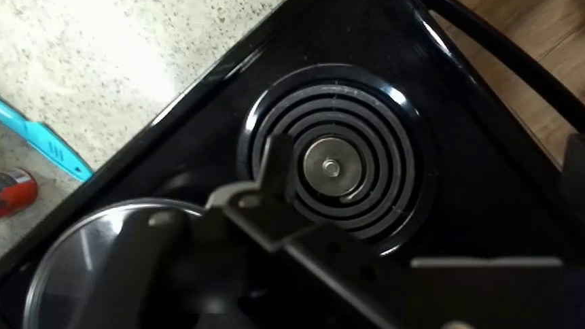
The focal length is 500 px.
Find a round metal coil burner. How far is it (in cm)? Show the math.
Location: (361, 179)
Edges: (263, 94), (429, 205)
Apparent size = √((429 − 263)² + (205 − 94)²) = 200 px
Real size ≈ 18.2 cm
Distance from the camera = focal length × real size ÷ apparent size = 500 × 18.2 ÷ 200 = 45.5 cm
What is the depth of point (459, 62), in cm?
42.2
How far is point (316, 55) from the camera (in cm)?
45.0
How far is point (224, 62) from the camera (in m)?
0.46
